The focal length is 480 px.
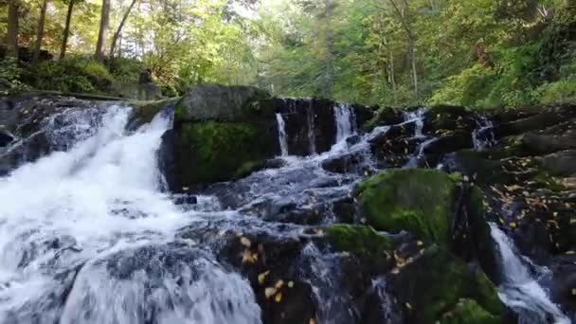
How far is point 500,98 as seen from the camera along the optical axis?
471 inches

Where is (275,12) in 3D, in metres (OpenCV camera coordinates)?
(-0.81, -9.40, 30.48)

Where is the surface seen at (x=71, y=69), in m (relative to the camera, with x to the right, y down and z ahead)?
(-5.74, -2.45, 12.82)

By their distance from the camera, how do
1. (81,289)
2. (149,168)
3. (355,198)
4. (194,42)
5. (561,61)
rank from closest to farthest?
(81,289), (355,198), (149,168), (561,61), (194,42)

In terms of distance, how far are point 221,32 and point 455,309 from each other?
1483cm

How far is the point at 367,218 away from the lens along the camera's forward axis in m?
5.30

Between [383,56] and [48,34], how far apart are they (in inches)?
493

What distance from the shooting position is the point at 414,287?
170 inches

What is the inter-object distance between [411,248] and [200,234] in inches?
84.7

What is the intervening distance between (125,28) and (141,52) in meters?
0.96

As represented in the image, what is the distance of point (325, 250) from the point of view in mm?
4453

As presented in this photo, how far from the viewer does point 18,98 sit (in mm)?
9812

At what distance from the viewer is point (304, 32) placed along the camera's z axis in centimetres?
2489

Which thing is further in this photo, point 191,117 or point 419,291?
point 191,117

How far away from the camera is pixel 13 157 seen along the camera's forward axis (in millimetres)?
7891

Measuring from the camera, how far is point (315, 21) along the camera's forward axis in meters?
21.8

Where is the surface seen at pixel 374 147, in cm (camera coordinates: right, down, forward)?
(163, -28, 909)

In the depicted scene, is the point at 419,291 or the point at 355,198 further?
the point at 355,198

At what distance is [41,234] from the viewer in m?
5.29

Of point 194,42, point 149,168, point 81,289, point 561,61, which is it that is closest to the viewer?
point 81,289

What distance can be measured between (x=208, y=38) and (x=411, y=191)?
12.8 metres

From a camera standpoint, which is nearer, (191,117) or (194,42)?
(191,117)

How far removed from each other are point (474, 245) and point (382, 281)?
1.80m
